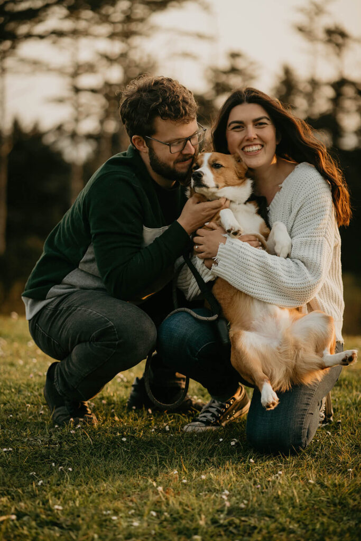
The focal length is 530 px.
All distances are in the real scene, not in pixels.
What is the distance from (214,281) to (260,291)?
389 mm

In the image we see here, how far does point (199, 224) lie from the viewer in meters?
3.19

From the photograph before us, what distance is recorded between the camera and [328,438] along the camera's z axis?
2.90 m

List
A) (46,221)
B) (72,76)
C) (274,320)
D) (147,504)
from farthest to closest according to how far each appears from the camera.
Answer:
(46,221) > (72,76) > (274,320) > (147,504)

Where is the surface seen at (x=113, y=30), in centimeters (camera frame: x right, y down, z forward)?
(-149, -534, 1175)

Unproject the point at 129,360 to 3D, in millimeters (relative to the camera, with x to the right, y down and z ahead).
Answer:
(-292, 512, 3004)

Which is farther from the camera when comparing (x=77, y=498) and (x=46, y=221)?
(x=46, y=221)

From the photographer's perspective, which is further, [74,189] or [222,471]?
[74,189]

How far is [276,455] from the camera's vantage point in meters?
2.70

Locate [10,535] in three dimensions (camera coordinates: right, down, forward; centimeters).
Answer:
(-62, 97, 192)

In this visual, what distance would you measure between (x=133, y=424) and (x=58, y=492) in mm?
927

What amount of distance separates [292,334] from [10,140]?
1162 cm

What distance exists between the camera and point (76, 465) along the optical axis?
2.52 m

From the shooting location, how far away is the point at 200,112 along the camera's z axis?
13.5 metres

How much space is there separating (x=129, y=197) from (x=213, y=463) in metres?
1.52

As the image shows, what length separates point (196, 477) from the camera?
239 cm

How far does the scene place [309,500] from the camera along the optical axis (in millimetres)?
2174

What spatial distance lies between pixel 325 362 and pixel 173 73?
11237mm

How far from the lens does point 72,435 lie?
288cm

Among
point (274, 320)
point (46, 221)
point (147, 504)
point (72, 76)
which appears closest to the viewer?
point (147, 504)

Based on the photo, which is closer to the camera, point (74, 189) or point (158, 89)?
point (158, 89)

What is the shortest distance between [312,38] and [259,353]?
17.7 metres

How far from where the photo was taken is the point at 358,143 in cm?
1723
